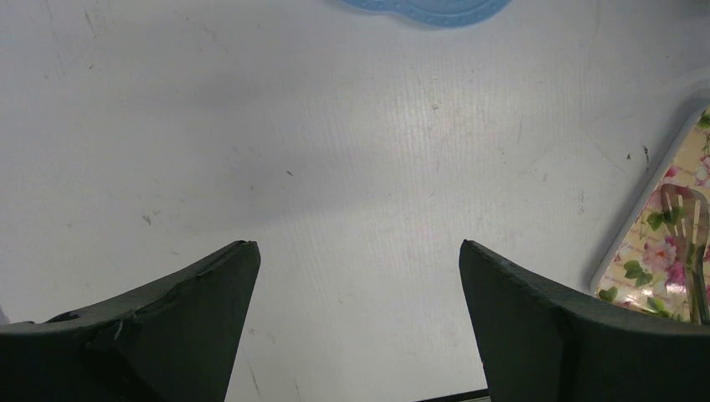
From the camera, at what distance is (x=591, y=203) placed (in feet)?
1.106

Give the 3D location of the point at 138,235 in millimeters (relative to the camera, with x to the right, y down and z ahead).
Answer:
(-200, 27, 325)

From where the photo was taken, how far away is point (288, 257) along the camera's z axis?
1.110 feet

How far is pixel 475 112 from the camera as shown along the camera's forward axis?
12.09 inches

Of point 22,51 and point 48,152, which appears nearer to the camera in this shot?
point 22,51

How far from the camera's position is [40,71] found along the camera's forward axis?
0.282 m

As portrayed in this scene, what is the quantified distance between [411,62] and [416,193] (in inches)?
4.32

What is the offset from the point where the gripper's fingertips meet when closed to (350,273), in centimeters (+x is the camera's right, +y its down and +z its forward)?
(-0.8, 4.6, 19.7)

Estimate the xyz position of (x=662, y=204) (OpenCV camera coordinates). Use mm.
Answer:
(283, -1, 336)

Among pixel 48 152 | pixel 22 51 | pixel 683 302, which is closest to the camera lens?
pixel 22 51

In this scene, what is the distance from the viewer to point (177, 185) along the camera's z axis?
31.3cm

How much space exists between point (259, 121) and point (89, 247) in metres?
0.197

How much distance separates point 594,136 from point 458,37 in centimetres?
15.1

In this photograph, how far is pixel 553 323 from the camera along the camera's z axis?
76 millimetres

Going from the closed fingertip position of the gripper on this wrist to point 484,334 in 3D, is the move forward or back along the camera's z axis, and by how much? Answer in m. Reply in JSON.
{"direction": "back", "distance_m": 0.029}

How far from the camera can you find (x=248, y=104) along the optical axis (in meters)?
0.296

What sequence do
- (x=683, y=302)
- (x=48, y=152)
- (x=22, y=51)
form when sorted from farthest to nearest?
1. (x=683, y=302)
2. (x=48, y=152)
3. (x=22, y=51)

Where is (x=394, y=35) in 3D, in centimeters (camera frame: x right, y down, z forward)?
(2.7, -13.4, 28.6)

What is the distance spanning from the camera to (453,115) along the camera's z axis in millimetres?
307

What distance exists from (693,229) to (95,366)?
46.2 cm

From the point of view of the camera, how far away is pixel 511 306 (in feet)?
0.319

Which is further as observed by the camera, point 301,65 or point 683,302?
point 683,302

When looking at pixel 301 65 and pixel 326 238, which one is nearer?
pixel 301 65

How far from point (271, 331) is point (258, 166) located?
6.53 inches

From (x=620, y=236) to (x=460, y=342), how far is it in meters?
0.186

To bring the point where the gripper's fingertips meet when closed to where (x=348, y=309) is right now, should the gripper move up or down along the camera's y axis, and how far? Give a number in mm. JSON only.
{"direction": "down", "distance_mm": 84}

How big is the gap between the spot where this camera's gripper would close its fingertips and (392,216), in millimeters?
184
